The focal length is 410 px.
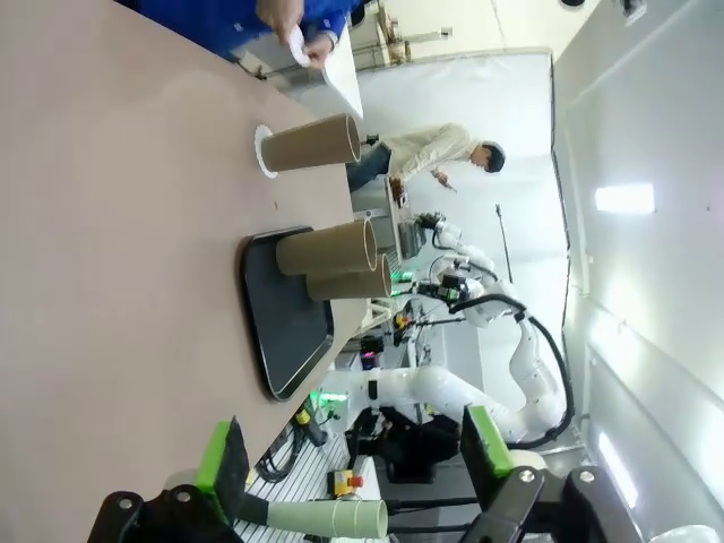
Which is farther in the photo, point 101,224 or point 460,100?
point 460,100

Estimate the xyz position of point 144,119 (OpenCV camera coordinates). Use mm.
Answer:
(-232, -169, 382)

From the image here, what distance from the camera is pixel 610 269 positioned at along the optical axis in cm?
314.9

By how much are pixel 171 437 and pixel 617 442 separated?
3845mm

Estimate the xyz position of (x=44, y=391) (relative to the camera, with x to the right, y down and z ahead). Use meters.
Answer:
(-0.238, 0.088, 0.238)

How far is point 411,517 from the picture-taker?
329.1 cm

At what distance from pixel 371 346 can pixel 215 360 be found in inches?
88.61

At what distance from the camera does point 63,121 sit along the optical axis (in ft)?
0.897

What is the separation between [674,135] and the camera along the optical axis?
1.901 m

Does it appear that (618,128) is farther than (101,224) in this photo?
Yes

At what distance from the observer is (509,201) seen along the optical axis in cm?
329.4

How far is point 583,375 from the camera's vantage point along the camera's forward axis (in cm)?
391.0

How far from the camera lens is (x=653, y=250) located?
2382 mm

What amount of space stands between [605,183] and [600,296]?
1061mm

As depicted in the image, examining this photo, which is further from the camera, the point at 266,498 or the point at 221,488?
the point at 266,498

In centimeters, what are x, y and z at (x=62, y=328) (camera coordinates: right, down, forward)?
(-23.6, 4.2, 26.7)

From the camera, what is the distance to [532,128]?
302.3 centimetres

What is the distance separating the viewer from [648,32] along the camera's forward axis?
6.048ft

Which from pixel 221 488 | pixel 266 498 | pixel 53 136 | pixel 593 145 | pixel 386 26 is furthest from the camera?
pixel 386 26

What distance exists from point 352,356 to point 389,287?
5.990 feet

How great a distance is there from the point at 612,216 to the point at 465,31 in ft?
11.206

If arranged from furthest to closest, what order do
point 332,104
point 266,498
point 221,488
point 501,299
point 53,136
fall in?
1. point 332,104
2. point 501,299
3. point 266,498
4. point 53,136
5. point 221,488

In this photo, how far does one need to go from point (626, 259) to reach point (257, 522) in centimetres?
323.4
